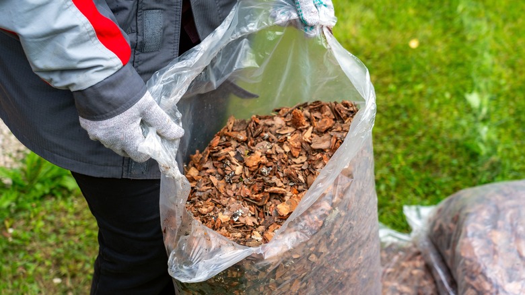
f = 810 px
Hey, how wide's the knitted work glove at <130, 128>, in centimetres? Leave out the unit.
9.3
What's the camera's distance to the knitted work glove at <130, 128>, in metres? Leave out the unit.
1.379
